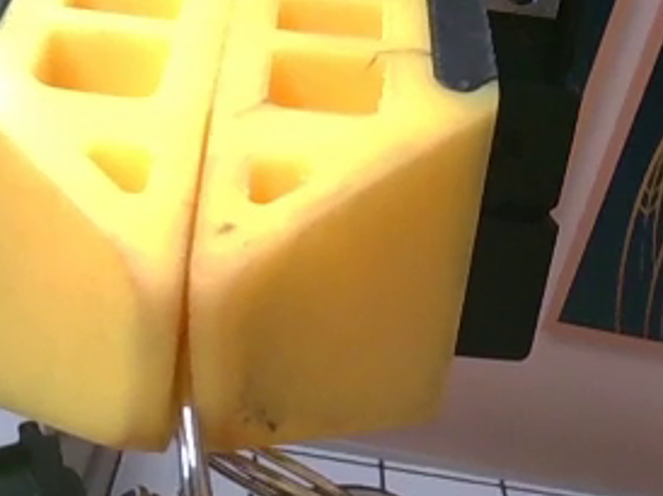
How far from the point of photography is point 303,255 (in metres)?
0.07

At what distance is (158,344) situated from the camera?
0.07 metres

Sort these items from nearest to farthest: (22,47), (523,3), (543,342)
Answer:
1. (22,47)
2. (523,3)
3. (543,342)

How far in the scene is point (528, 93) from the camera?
0.465 ft

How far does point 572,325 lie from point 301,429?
741 millimetres

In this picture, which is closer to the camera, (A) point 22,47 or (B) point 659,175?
(A) point 22,47

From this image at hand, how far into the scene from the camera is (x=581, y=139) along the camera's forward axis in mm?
721

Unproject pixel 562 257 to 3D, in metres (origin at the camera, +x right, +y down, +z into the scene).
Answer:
(0.184, 0.009, 0.762)

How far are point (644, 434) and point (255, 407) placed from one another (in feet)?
2.69

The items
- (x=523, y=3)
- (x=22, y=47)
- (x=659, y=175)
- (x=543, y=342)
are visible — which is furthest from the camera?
(x=543, y=342)

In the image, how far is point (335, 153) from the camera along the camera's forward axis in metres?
0.08

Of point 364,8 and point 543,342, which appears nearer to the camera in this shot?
point 364,8

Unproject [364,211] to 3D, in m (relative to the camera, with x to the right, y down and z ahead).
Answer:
(0.003, -0.003, 0.074)

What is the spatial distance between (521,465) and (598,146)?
26.9cm

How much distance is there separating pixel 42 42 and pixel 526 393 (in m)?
0.77

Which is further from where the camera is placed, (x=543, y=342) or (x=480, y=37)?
(x=543, y=342)

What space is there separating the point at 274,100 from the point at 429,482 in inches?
26.98

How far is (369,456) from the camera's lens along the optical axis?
0.75m

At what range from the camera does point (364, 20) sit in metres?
0.10

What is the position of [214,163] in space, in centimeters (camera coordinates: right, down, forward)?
(-0.9, -0.6, 7.4)

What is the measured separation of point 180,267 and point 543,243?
0.09 m

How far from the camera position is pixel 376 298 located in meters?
0.08

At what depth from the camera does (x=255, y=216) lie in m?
0.07
